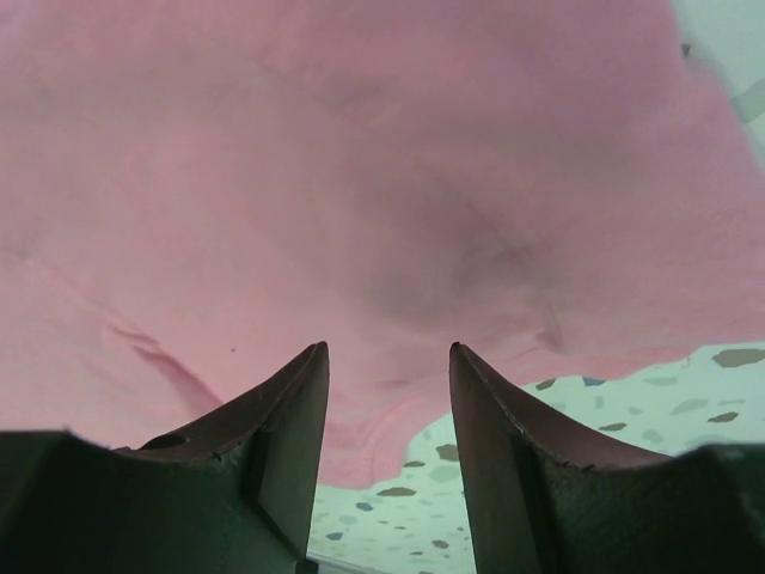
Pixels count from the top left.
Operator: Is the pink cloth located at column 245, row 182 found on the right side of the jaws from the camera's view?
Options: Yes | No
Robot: No
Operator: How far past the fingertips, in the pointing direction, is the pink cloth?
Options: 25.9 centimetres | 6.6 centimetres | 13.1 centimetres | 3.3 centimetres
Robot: 3.3 centimetres
